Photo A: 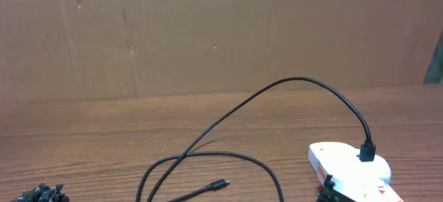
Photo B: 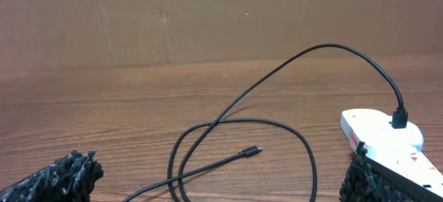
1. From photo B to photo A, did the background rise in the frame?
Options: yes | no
no
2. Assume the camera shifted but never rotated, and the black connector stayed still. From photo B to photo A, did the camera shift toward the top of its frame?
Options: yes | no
yes
